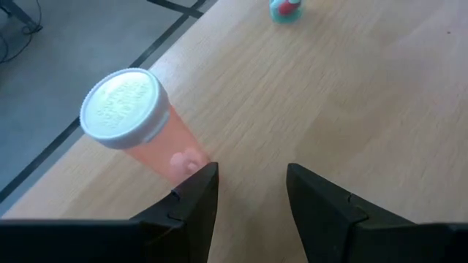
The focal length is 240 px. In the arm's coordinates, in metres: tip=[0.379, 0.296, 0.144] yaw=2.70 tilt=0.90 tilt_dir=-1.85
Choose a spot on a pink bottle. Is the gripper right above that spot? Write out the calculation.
Pink bottle: at (142, 127)
Going straight down, the gripper lands at: (258, 178)
Offset right in the picture ≈ -0.024 m
Offset up in the picture ≈ -0.005 m, after correcting for the viewing angle (in raw pixels, the point is above the landing spot)
Picture right, in the arm's axes = (cos(yaw), sin(yaw)) = (cos(2.70), sin(2.70)) = (-0.904, 0.427)
Picture up, in the arm's axes = (-sin(yaw), cos(yaw)) = (-0.427, -0.904)
Move = offset right × picture right + offset up × picture up = -0.024 × (-0.904, 0.427) + (-0.005) × (-0.427, -0.904) = (0.024, -0.006) m
Goal = tip + move = (0.379, 0.296) + (0.024, -0.006) = (0.403, 0.290) m
Length of the move = √(0.024² + (-0.006)²) = 0.025 m
Lined up (within 0.02 m)? 0.025 ≥ 0.02, so no
